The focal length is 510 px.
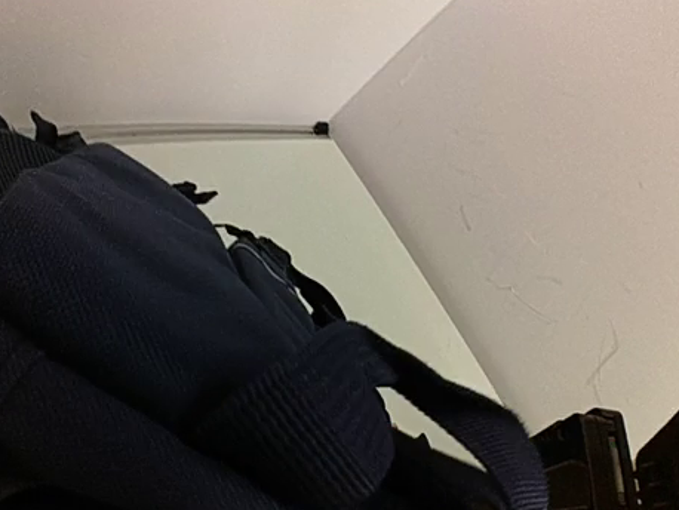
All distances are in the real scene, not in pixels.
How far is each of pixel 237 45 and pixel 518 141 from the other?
1.472 feet

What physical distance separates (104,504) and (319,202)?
72.6 cm

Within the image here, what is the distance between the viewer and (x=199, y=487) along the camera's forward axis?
7.2cm

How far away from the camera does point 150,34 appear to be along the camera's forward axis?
507mm

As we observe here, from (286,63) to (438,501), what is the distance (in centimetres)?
71.3

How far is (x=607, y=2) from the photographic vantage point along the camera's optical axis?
62.9cm

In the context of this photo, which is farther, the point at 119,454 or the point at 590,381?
the point at 590,381

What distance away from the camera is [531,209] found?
76.4 centimetres

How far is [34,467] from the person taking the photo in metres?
0.066

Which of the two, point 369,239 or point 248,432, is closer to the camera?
point 248,432

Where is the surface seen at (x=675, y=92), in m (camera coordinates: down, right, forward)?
(-0.243, 0.485, 0.598)

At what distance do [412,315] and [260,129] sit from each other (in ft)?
1.288

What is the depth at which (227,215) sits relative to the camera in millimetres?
633

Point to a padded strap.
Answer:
(378, 409)

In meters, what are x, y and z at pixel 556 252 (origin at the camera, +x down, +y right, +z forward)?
(-0.006, 0.344, 0.750)

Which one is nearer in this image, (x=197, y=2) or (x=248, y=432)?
(x=248, y=432)

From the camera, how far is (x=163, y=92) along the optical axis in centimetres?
61.3

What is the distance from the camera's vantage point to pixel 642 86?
0.626 meters
